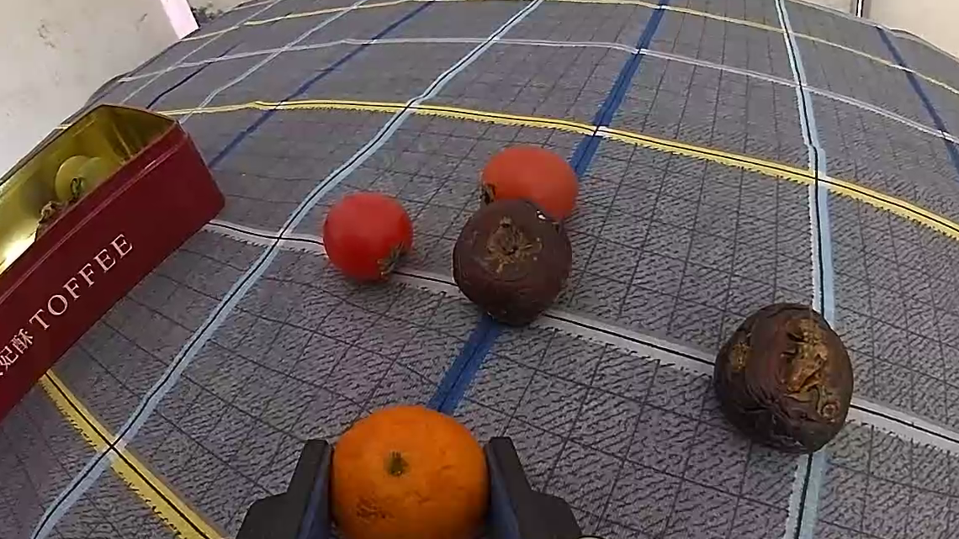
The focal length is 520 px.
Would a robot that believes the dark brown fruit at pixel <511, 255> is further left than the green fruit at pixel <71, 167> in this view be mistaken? yes
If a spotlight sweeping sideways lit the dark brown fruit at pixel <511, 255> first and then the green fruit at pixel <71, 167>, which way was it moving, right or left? left
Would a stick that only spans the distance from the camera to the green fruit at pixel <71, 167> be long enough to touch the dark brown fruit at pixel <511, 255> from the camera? yes
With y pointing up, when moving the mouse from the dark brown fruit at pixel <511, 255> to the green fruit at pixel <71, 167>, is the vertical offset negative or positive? positive
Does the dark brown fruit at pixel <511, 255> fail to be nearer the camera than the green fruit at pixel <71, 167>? no
